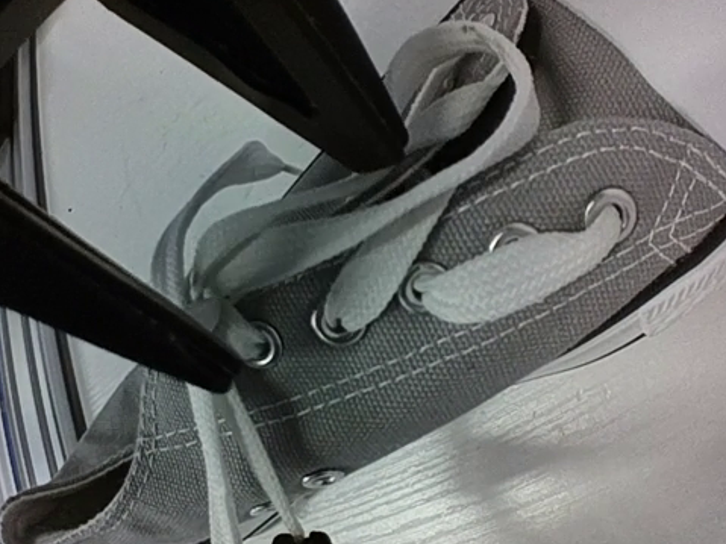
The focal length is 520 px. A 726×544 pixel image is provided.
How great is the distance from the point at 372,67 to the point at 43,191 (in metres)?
0.274

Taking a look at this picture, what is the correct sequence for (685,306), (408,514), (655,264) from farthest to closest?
(408,514)
(685,306)
(655,264)

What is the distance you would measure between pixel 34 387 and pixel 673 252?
10.91 inches

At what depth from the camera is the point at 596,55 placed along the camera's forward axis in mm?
79

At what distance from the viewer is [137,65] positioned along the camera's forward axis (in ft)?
0.770

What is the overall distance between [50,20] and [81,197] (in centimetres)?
19.9

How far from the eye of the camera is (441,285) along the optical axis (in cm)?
8.1

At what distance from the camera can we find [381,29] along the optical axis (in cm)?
16.1

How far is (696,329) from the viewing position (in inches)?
4.13

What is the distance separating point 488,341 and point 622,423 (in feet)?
0.177

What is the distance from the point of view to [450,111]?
87 millimetres

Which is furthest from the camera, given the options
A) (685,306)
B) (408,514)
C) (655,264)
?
(408,514)

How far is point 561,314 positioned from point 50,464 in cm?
24.4

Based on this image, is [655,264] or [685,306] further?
[685,306]

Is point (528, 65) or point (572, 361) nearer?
point (528, 65)

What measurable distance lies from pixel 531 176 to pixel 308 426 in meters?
0.059

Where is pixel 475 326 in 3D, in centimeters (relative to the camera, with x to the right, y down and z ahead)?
(1.9, 0.9, 8.5)

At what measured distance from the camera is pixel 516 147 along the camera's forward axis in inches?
3.02

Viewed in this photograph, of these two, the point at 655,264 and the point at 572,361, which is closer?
the point at 655,264

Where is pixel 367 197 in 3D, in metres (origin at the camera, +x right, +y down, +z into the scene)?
(0.001, -0.012, 0.086)

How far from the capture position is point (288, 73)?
88 mm

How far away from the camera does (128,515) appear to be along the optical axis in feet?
0.337

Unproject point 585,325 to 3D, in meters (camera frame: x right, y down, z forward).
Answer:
(0.039, 0.009, 0.085)
